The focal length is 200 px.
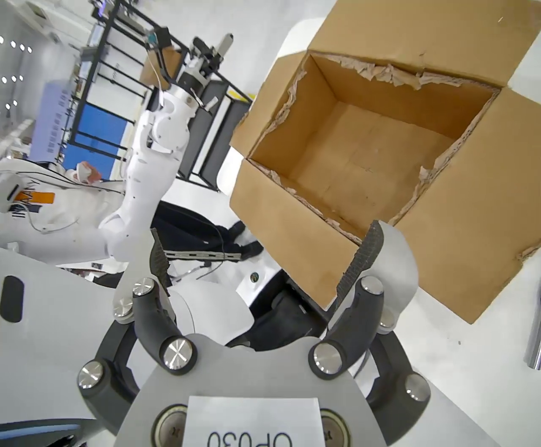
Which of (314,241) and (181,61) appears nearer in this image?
(314,241)

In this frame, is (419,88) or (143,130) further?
(143,130)

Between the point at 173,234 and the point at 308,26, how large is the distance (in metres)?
0.982

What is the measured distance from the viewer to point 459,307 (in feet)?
0.655

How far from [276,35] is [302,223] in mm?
2097

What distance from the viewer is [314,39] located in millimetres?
345

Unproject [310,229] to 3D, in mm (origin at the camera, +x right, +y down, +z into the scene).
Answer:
(79, 19, 323)

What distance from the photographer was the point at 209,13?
8.472 ft

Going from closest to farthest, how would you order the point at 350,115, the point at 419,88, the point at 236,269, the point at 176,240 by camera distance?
the point at 419,88
the point at 350,115
the point at 176,240
the point at 236,269

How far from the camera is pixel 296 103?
16.62 inches

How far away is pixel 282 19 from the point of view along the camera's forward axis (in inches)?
65.44

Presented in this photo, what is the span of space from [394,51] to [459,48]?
7.6 cm

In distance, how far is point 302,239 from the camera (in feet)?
1.102

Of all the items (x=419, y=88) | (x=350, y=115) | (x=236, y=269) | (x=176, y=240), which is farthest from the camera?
(x=236, y=269)

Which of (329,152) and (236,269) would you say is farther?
(236,269)

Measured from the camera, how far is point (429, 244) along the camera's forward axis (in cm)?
22.4

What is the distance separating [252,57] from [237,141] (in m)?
1.948

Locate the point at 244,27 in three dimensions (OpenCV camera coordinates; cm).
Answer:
(-16.4, -200.9, 204.2)

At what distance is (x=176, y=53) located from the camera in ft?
3.808

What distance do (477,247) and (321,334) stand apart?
2.542ft

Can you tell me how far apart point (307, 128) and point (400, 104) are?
200mm

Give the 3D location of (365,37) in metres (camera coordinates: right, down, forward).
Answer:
(0.157, -0.266, 0.278)

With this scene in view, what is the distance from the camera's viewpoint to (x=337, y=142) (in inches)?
18.55
